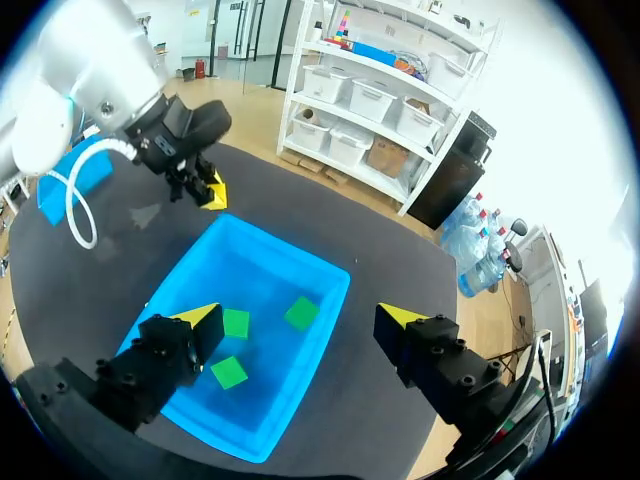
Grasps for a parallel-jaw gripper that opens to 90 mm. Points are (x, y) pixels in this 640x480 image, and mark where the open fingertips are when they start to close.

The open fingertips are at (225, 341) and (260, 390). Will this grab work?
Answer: Yes

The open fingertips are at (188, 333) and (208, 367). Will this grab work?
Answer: No

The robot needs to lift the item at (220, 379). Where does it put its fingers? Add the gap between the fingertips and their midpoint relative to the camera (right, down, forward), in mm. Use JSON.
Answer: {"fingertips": [[213, 380], [251, 362]], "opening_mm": 52, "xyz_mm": [-84, 156, 189]}

